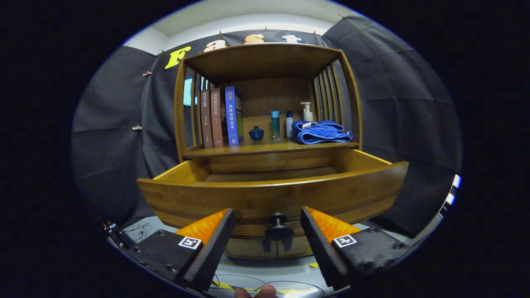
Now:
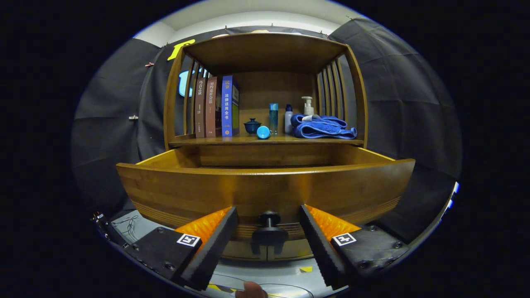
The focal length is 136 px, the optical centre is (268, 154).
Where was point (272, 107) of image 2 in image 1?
[274, 115]
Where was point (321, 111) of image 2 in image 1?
[319, 114]
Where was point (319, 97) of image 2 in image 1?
[317, 100]
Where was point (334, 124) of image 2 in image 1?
[331, 129]
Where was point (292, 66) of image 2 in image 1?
[289, 73]
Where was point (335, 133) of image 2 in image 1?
[333, 137]
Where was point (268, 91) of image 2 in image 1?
[268, 98]
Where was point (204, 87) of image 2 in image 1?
[208, 99]
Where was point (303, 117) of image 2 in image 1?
[303, 125]
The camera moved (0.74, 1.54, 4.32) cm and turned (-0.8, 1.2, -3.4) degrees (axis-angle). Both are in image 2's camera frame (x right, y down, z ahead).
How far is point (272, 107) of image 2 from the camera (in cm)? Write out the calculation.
In image 1: (274, 115)
Lens distortion: too large to triangulate
Depth by eye ≈ 50.8 cm
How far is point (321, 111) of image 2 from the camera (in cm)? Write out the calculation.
In image 1: (319, 114)
Lens distortion: too large to triangulate
Depth by eye ≈ 58.2 cm
